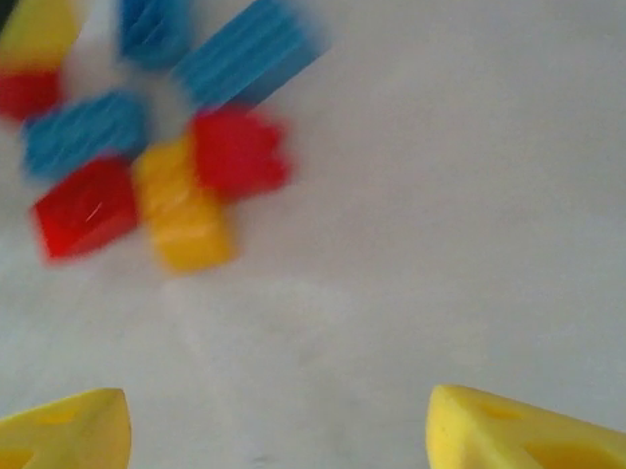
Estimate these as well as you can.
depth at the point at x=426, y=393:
0.206 metres
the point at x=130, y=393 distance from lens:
0.240 metres
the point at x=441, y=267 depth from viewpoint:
0.211 metres
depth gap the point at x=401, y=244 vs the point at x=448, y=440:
0.130 metres
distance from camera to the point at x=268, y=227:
0.232 metres
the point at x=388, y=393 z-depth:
0.210 metres
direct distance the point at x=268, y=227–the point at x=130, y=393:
0.101 metres
